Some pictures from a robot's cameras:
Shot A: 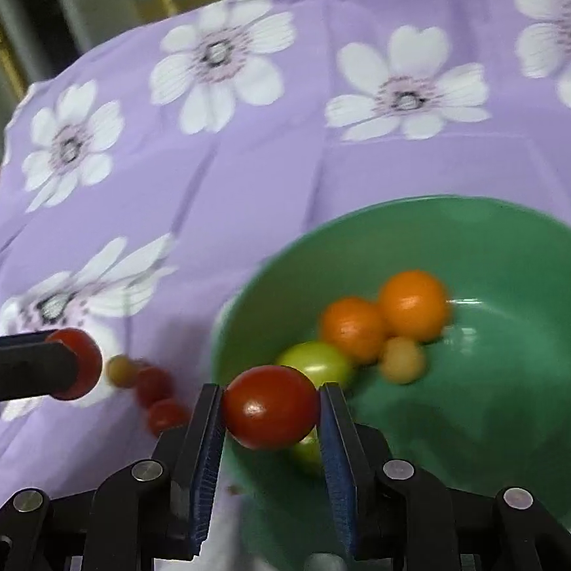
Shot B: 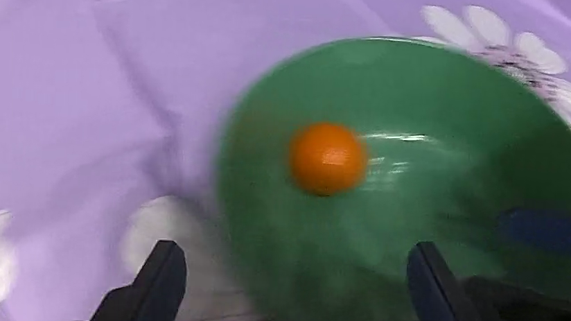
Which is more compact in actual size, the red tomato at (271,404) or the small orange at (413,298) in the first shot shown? The red tomato
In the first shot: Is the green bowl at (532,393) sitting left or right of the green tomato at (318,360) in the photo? Right
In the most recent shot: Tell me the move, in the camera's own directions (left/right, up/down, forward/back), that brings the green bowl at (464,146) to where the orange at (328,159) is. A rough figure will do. Left 10 centimetres, down 1 centimetre and back 4 centimetres
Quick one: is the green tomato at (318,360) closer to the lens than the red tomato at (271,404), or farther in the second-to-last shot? Farther
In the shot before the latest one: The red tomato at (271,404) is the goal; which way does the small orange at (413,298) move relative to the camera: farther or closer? Closer
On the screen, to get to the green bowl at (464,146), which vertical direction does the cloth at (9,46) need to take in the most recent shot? Down
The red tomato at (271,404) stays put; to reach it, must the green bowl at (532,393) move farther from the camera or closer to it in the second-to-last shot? Closer
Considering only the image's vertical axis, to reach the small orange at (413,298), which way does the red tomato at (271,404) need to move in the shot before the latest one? Up
